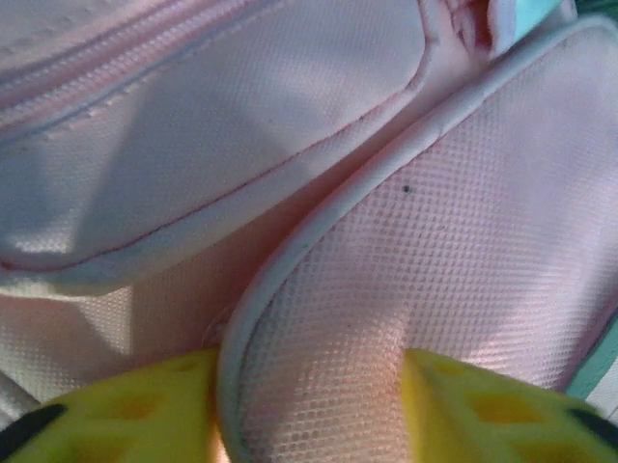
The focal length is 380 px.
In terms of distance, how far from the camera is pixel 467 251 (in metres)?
0.094

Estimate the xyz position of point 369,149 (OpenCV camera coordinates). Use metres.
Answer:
(0.015, -0.021, 0.094)

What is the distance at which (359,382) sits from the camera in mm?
82

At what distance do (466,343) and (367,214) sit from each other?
43 millimetres

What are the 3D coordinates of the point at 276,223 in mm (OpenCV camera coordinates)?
(-7, -2, 86)

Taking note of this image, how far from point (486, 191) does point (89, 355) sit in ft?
0.337

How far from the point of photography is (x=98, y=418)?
61mm

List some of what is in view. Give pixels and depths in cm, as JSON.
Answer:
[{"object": "backpack", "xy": [463, 240], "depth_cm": 9.3}]

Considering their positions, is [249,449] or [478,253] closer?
[249,449]

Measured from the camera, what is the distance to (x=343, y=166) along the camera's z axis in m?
0.090

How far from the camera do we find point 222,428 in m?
0.074

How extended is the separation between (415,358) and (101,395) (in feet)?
0.209

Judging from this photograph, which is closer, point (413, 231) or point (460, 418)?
point (460, 418)

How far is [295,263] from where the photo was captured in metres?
0.078

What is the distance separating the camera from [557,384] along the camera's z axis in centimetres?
12.4

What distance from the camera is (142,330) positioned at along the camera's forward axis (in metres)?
0.080

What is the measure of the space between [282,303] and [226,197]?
2.4 cm
